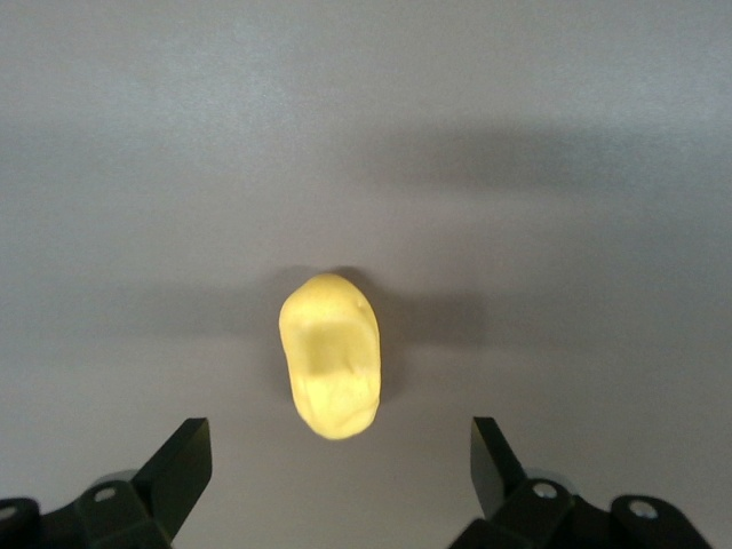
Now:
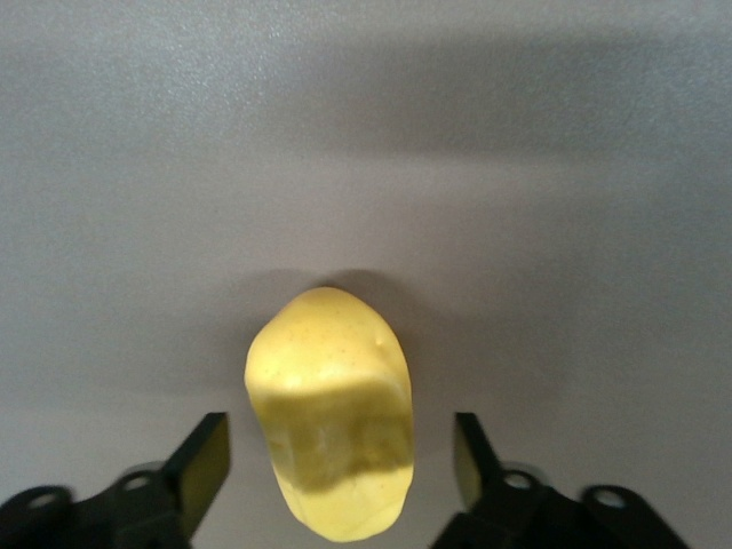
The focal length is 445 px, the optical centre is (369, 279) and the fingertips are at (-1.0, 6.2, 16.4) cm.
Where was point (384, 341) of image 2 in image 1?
[363, 305]
